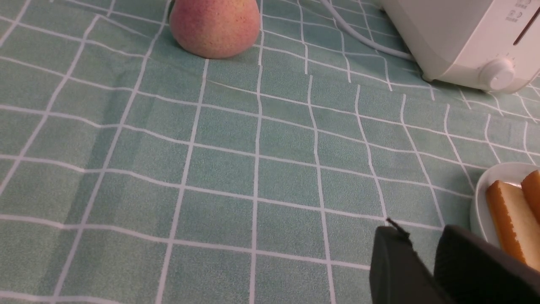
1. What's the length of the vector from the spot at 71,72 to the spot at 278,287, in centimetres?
Around 20.2 centimetres, point to point.
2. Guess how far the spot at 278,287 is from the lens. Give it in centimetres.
The spot at 278,287 sits about 21.4 centimetres away.
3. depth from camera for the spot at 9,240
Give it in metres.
Estimated at 0.179 metres.
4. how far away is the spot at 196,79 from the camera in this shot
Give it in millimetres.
I'd say 313 millimetres.
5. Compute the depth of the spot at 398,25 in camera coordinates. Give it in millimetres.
Roughly 481 millimetres.
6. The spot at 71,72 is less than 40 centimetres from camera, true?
yes
